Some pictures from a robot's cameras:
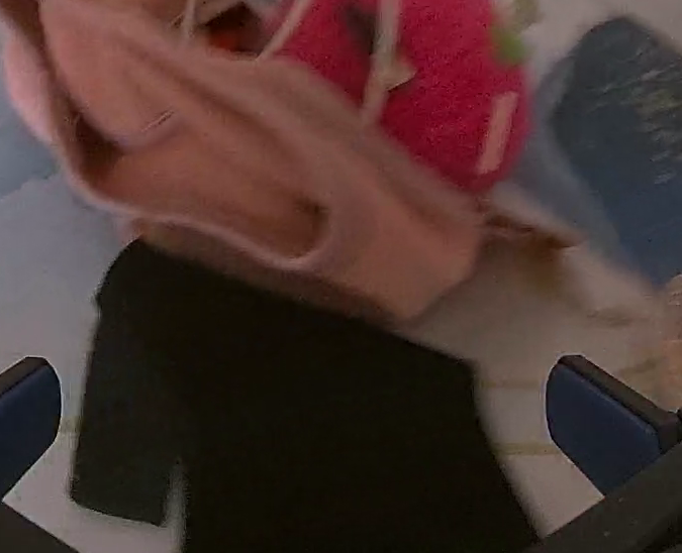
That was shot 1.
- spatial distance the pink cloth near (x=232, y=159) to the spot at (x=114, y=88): 2.0 inches.
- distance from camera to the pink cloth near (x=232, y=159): 8.4 inches.
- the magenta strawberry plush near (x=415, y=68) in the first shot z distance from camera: 8.5 inches.
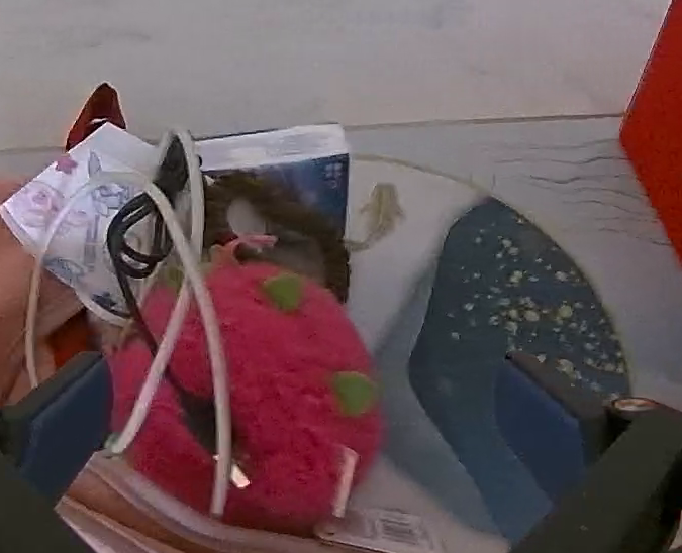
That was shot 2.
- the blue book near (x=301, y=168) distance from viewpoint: 12.8 inches.
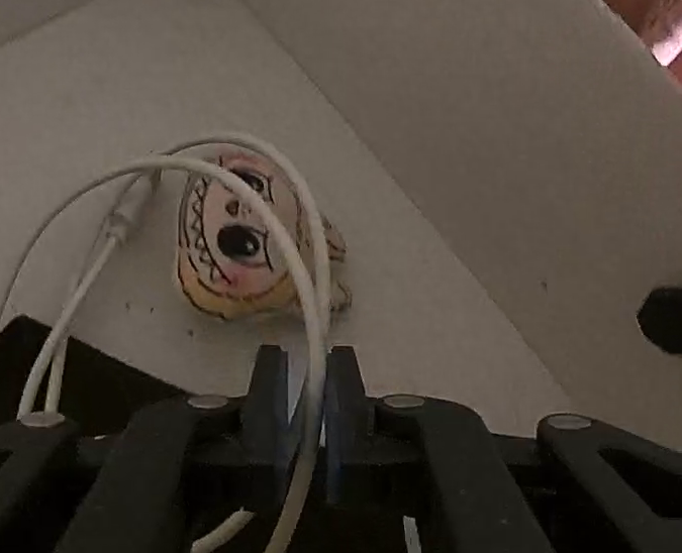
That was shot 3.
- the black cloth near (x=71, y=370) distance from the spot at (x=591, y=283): 5.7 inches.
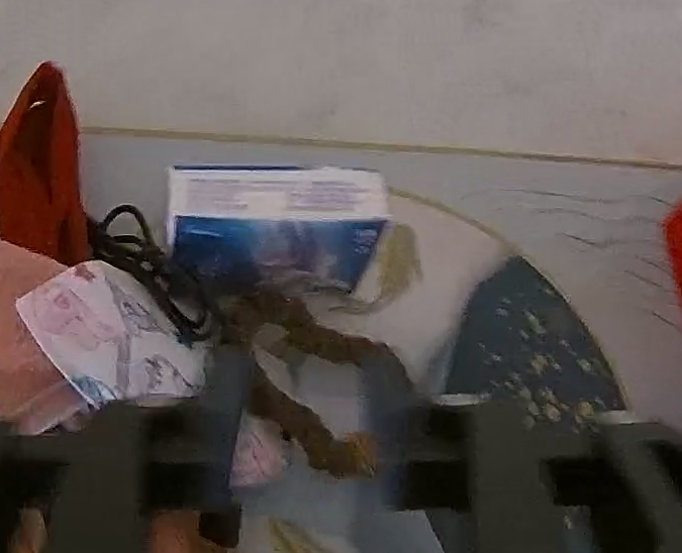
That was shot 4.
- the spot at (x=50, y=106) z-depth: 10.6 inches.
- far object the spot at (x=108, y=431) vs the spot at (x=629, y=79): The spot at (x=629, y=79).
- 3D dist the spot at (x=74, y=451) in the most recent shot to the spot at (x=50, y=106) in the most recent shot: 8.5 inches.
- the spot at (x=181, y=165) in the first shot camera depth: 9.1 inches.
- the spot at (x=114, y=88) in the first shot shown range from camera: 8.9 inches.
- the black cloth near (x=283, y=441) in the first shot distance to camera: 8.8 inches.
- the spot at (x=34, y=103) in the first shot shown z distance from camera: 10.2 inches.
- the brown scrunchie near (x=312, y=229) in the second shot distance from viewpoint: 13.3 inches.
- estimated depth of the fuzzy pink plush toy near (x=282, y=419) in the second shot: 9.0 inches.
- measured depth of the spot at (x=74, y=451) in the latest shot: 3.4 inches.
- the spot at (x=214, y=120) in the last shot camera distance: 12.9 inches.
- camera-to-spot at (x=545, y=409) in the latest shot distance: 12.0 inches.
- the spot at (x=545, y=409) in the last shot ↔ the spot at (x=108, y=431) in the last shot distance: 9.6 inches.
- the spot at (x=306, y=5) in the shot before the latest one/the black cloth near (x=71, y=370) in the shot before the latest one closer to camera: The black cloth near (x=71, y=370) in the shot before the latest one.
